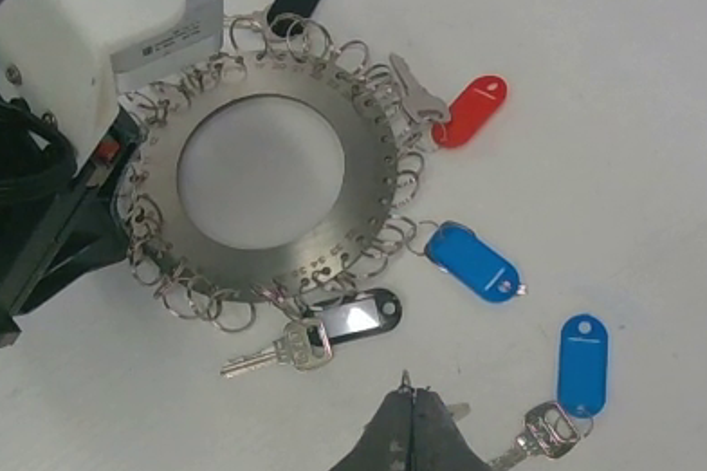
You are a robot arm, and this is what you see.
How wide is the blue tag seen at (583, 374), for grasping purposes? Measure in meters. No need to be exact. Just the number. 0.02
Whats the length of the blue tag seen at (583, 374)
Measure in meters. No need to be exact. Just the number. 0.05
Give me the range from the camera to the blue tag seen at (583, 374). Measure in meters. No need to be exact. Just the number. 0.32
